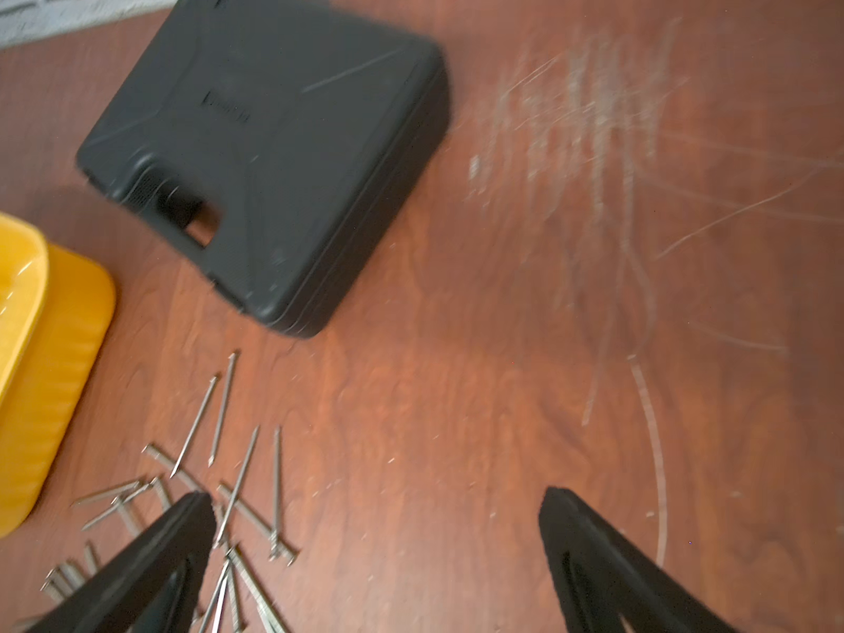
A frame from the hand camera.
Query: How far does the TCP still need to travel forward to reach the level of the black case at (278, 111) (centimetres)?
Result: I'd say 18.7 cm.
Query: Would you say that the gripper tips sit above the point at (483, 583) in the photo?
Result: Yes.
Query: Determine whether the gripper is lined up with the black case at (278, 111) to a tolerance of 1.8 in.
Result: No
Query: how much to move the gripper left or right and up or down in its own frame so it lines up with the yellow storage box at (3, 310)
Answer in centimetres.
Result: Go 36.6 cm to the left and 6.6 cm down.
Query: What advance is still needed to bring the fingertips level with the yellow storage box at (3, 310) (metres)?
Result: Roughly 0.242 m.
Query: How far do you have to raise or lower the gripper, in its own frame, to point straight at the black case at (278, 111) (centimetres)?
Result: In the tool frame, the vertical correction needed to align with the black case at (278, 111) is 9.3 cm up.
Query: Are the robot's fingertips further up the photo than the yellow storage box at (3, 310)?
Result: No.
